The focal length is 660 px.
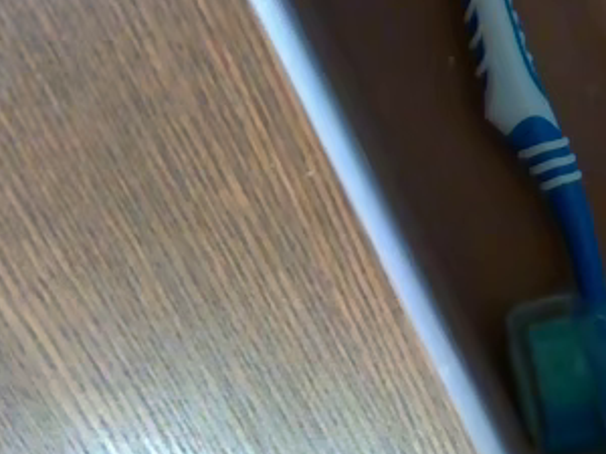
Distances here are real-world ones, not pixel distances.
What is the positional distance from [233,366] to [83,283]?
3.7cm

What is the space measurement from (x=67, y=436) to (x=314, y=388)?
5.8 centimetres

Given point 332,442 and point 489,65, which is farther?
point 332,442

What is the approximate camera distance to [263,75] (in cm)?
13.6

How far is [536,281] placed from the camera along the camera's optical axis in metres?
0.134

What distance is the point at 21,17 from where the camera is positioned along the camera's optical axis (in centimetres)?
13.9

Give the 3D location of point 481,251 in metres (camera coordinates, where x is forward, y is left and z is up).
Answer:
(0.135, -0.038, -0.005)

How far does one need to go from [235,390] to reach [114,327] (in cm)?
3.0

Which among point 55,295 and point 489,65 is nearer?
point 489,65

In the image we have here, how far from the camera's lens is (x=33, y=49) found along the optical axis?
14.0cm

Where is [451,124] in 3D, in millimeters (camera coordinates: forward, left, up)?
(131, -30, 21)

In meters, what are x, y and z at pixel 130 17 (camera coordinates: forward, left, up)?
(0.137, 0.033, 0.041)

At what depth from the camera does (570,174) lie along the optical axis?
0.124 m

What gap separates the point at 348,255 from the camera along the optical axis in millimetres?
140

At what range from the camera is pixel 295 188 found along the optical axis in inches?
5.47

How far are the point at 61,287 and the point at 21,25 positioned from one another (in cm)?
5.4

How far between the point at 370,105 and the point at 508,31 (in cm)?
3.0

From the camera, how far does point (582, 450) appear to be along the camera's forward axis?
0.426 feet

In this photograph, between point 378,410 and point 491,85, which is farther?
point 378,410

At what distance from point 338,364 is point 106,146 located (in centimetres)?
6.7

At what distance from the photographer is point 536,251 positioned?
0.437ft
